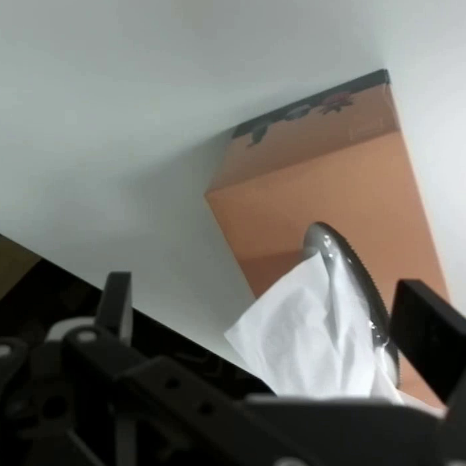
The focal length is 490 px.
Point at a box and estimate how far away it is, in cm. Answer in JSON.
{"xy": [316, 167], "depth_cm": 26.5}
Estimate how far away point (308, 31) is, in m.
0.345
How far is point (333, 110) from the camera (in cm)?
31.4
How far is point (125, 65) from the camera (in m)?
0.397
